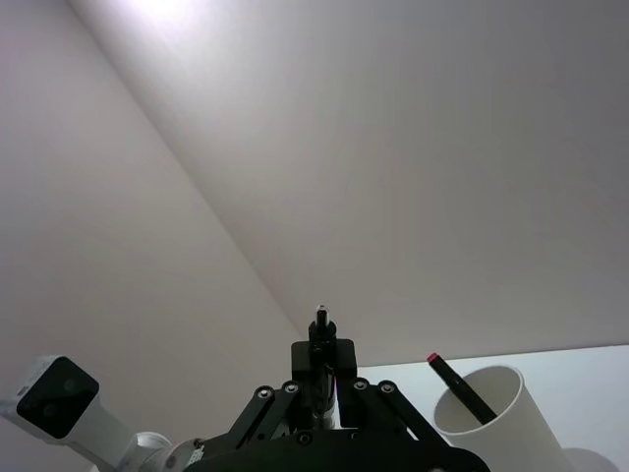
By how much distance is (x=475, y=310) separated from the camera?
1.860ft

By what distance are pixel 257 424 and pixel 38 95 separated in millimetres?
837

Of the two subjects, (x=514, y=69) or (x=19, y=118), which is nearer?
(x=514, y=69)

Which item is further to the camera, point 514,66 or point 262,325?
point 262,325

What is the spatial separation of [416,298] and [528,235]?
229mm

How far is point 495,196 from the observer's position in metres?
0.45

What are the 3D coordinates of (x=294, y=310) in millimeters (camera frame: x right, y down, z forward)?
(-53, 177, 922)

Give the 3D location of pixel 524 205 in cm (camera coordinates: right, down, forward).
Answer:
(23.6, -3.5, 43.6)

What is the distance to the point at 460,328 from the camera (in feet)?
1.99

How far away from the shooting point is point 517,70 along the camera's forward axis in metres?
0.37

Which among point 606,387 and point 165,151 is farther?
point 165,151

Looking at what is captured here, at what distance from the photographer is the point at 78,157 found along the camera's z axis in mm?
754

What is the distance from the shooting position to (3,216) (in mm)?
648

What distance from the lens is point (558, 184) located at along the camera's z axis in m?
0.40

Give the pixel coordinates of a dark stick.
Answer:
[457, 386]

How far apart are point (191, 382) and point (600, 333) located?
2.302 feet

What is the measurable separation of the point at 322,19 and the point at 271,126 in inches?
8.09

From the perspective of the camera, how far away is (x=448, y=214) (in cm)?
51.3
